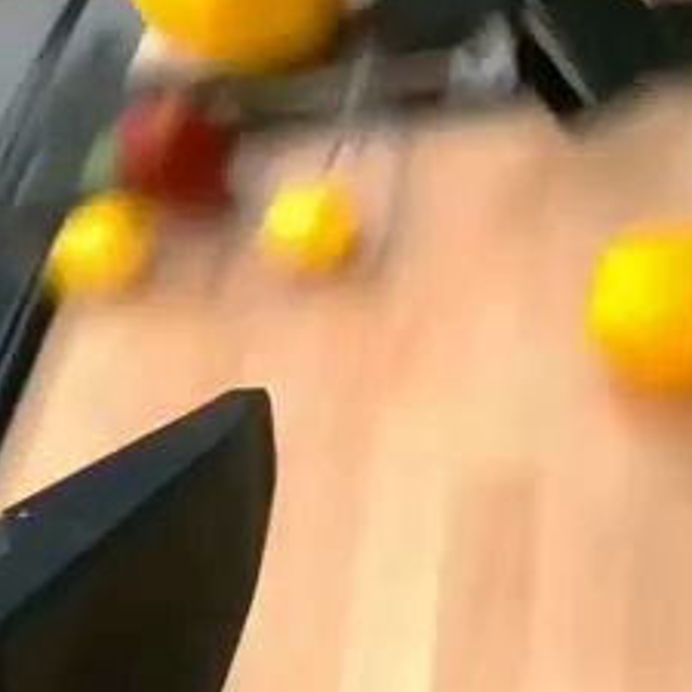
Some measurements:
In camera coordinates, the yellow lemon at x=99, y=253 has a depth of sixty-five centimetres.
Measured across, the yellow lemon at x=99, y=253 comes to six centimetres.
